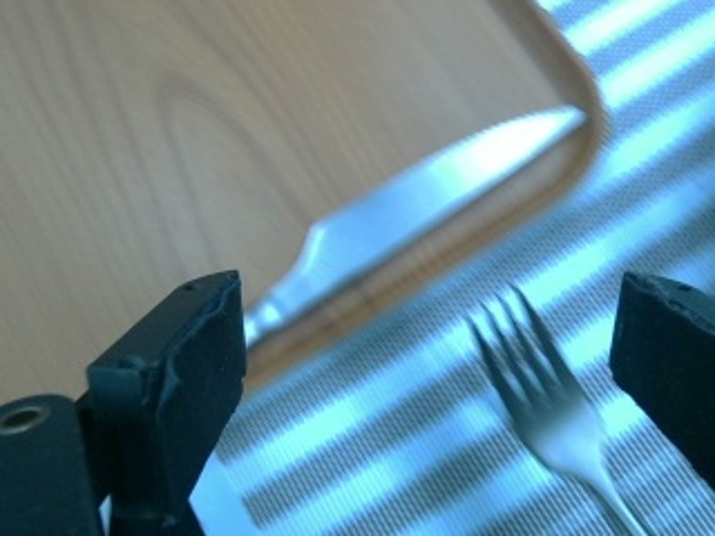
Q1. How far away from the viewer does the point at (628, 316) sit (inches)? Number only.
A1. 3.4

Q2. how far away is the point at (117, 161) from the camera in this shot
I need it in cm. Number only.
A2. 18.0

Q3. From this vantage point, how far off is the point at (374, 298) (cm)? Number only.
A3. 15.5

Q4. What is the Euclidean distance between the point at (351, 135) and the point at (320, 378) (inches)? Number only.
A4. 3.3

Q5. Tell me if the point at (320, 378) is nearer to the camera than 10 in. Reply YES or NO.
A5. YES

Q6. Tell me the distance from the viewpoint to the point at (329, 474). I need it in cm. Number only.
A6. 15.3

